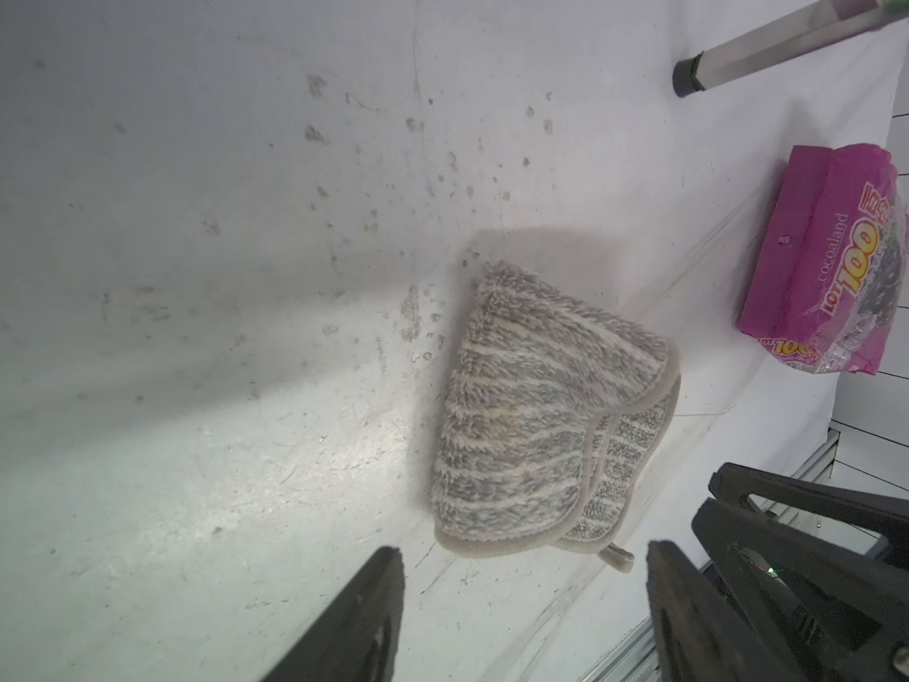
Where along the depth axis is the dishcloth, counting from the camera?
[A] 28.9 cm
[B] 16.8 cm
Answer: B
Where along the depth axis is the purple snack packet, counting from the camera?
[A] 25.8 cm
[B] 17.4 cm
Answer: A
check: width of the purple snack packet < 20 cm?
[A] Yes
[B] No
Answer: A
